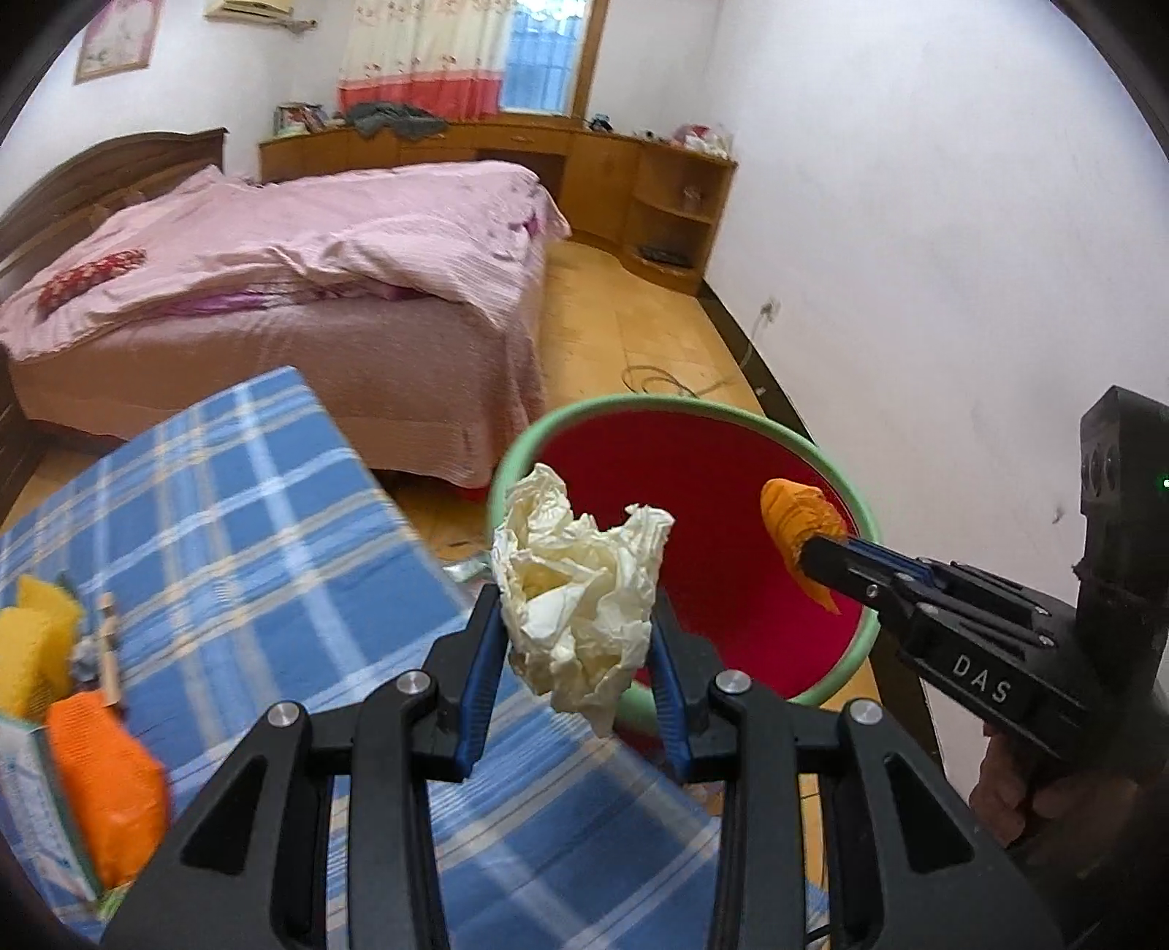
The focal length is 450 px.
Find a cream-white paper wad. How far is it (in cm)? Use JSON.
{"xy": [578, 588], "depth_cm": 10.2}
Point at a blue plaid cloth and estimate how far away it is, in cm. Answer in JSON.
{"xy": [261, 572], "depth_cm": 19.8}
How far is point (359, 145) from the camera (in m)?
2.096
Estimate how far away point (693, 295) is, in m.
2.250
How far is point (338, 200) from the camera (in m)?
1.097
